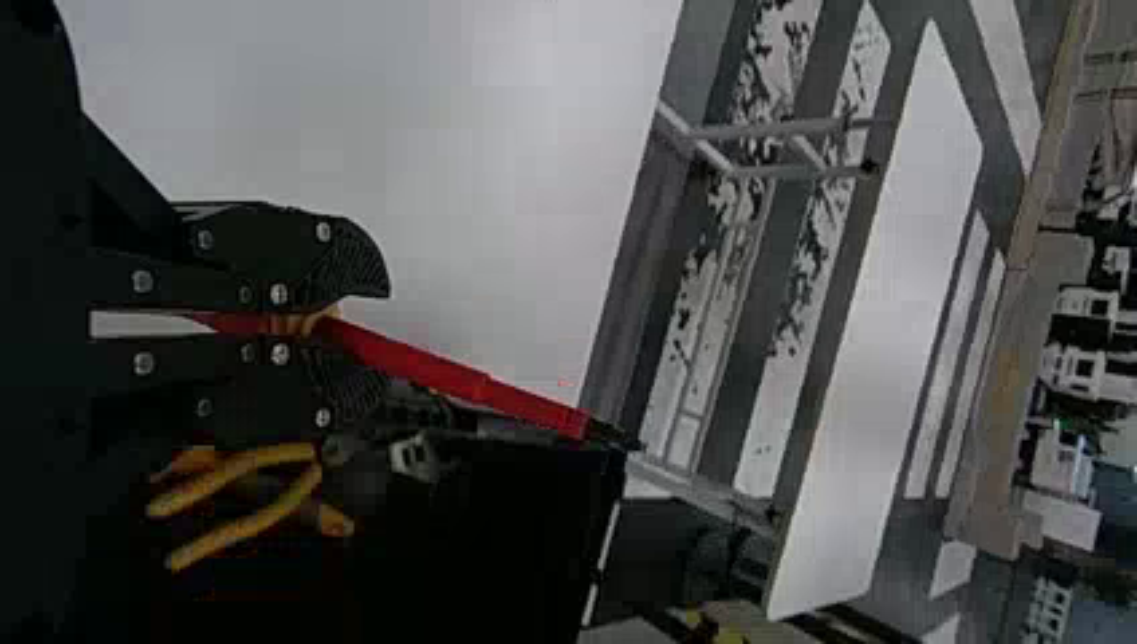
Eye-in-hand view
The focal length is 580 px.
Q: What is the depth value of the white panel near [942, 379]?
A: 442 centimeters
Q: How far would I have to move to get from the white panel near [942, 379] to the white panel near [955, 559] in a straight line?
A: 278 centimeters
